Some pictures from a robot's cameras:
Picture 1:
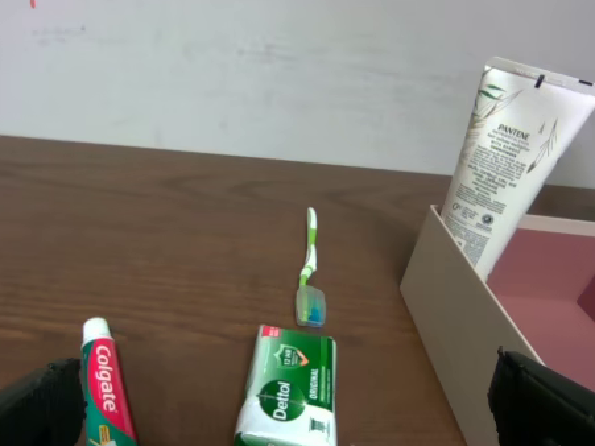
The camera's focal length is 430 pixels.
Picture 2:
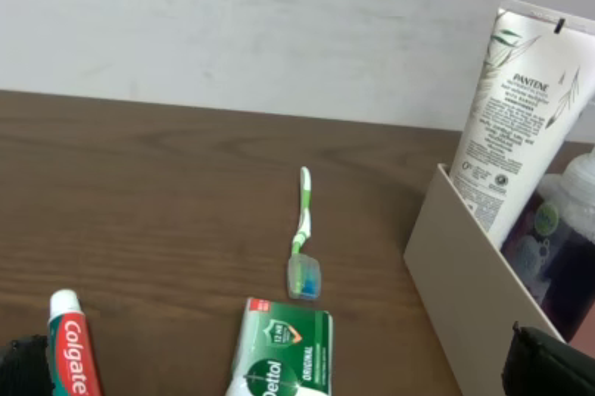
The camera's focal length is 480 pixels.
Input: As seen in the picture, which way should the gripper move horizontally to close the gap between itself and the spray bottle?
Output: right
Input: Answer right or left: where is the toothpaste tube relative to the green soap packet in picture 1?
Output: left
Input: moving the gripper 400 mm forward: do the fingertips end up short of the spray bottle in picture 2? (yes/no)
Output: No
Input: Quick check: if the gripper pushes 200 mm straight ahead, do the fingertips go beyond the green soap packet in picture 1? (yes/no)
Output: Yes
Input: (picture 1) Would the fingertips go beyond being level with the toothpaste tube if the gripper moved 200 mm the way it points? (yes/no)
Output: Yes
